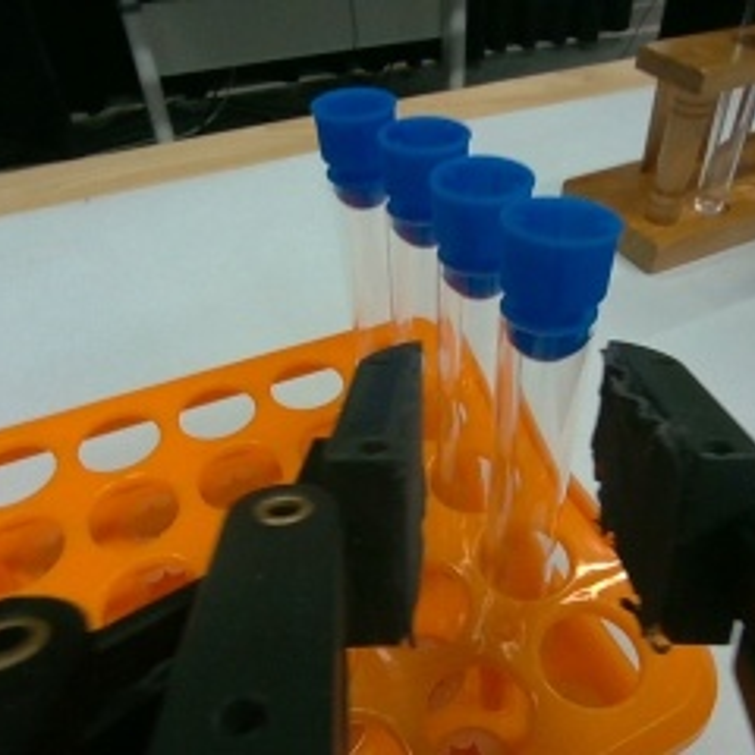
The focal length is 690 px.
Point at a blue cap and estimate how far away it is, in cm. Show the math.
Position in the image: (564, 231)
Opposite edges: (561, 199), (561, 357)
Size in pixels = 357 − 199 = 158 px
True size ≈ 2.0 cm
Distance from the camera = focal length × true size ÷ size in pixels = 690 × 2.0 ÷ 158 = 8.7 cm
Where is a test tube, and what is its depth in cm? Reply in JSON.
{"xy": [350, 111], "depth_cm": 13.0}
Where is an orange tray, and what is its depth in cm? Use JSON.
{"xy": [67, 508], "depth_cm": 14.3}
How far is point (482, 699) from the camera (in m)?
0.117
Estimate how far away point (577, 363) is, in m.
0.086
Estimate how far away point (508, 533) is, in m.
0.127
